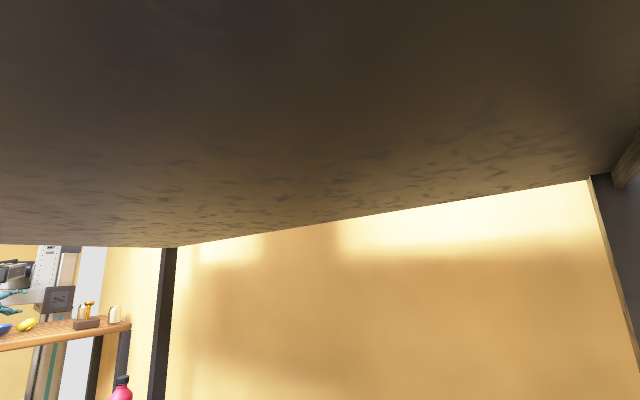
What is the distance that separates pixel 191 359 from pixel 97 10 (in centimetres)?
131.1

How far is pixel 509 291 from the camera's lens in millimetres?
475

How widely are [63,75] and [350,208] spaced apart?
14.92 inches

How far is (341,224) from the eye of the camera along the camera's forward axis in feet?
2.393

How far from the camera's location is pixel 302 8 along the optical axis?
101 mm

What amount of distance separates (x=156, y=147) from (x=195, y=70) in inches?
4.11

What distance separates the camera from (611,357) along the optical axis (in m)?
0.388

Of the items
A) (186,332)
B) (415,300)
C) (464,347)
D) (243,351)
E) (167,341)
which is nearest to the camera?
(464,347)

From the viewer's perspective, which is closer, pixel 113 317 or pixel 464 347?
pixel 464 347

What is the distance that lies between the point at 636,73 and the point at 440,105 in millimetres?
96

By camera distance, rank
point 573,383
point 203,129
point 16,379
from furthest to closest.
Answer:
point 16,379
point 573,383
point 203,129

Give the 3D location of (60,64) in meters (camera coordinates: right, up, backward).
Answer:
(-0.117, 0.061, -0.123)

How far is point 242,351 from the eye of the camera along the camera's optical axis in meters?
0.910

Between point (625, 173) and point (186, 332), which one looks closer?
point (625, 173)

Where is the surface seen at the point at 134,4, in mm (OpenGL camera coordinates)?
(-66, 69, -97)

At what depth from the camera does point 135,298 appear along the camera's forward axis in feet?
5.281

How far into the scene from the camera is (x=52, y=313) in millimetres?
1813

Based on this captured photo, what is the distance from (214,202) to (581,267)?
0.562 m

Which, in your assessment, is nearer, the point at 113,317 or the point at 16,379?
the point at 113,317

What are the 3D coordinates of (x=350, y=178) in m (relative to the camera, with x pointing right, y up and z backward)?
(0.033, 0.024, -0.300)

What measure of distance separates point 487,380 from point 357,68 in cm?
57.8

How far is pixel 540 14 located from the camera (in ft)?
0.350

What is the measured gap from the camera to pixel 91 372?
1804 millimetres
